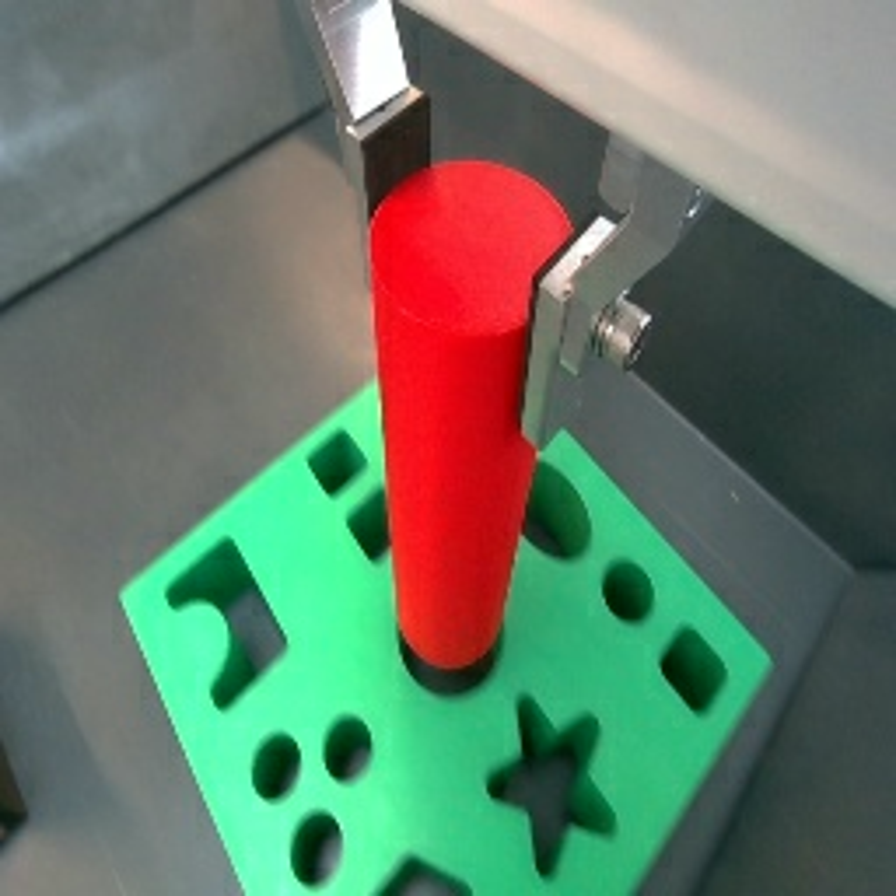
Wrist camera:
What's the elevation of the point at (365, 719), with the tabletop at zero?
Around 2.0 inches
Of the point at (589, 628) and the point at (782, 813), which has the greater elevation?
The point at (589, 628)
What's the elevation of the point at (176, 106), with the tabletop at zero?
Around 1.5 inches
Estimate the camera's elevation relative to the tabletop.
Around 12.1 inches
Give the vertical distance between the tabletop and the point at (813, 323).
Around 3.4 inches
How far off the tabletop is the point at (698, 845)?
Around 0.0 inches
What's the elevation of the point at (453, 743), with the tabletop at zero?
Around 2.0 inches
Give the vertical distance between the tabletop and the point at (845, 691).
Around 0.9 inches
